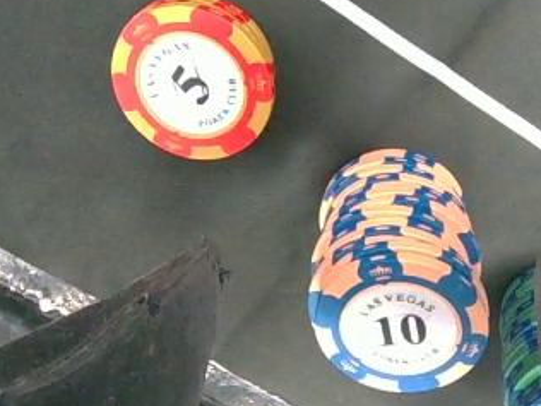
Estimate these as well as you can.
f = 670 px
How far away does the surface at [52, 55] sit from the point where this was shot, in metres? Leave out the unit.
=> 0.190
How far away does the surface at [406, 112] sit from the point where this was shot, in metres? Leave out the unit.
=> 0.174
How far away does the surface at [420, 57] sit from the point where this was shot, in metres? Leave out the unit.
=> 0.165
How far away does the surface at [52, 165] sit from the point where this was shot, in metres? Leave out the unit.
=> 0.210
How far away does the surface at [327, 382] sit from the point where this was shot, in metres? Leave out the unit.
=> 0.232
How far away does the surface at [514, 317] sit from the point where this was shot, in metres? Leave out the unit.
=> 0.181
